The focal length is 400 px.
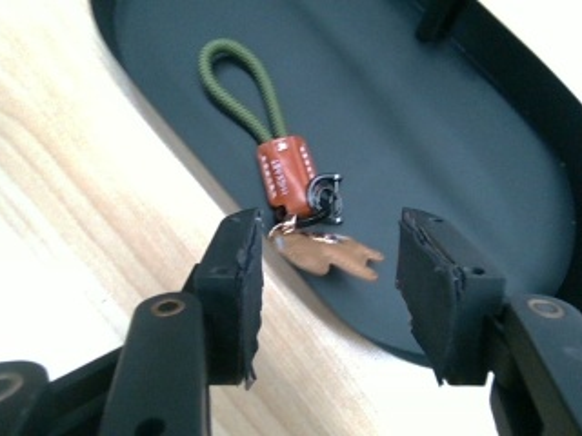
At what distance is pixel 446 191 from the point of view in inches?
7.99

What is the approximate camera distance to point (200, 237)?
0.20 m

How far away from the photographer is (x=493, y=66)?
0.21 m

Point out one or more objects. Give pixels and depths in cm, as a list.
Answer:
- keychain (290, 171): 19.5 cm
- black oval tray (493, 146): 20.8 cm

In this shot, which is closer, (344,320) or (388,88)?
(344,320)

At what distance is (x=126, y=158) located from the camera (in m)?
0.20

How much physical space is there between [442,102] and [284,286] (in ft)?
0.43

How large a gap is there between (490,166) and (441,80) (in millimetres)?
54

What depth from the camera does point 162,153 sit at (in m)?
0.21

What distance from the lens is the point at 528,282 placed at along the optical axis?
195mm

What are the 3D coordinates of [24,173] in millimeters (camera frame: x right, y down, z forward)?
(-136, -23, 203)

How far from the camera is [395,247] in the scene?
0.648 feet

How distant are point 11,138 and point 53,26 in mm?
67

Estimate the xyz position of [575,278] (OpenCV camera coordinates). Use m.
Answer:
(0.138, 0.029, 0.187)

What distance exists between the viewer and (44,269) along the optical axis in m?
0.20

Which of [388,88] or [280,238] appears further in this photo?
[388,88]

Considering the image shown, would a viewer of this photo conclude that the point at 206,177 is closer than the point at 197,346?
No

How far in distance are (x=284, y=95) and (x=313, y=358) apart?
0.447 ft
